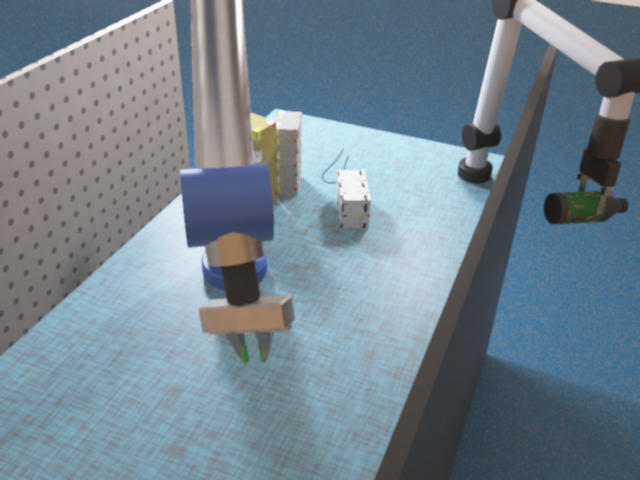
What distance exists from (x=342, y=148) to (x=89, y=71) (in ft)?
2.181

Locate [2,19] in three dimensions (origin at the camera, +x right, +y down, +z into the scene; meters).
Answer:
(-2.213, -1.537, 4.705)

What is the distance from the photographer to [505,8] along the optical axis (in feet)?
4.556

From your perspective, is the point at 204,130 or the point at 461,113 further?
the point at 461,113

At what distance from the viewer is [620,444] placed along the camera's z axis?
191.4 centimetres

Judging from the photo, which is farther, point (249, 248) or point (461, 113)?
point (461, 113)

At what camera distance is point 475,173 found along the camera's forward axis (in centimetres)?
164.1

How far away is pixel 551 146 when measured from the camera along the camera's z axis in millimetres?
3365

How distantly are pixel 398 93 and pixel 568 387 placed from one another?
220.6 cm

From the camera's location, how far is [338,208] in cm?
153.5

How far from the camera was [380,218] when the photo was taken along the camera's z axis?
1.528 metres

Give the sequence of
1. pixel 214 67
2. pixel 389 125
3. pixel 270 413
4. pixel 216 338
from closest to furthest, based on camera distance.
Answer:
1. pixel 214 67
2. pixel 270 413
3. pixel 216 338
4. pixel 389 125

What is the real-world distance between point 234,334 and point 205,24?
1.412 feet

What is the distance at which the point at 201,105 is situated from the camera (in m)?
0.888

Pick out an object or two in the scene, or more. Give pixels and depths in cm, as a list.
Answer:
- box [353, 199]: 145.4 cm

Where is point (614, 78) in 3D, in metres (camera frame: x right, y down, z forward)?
(0.514, -0.282, 1.178)

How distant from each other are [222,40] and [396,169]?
854 millimetres

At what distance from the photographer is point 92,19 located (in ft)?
15.583
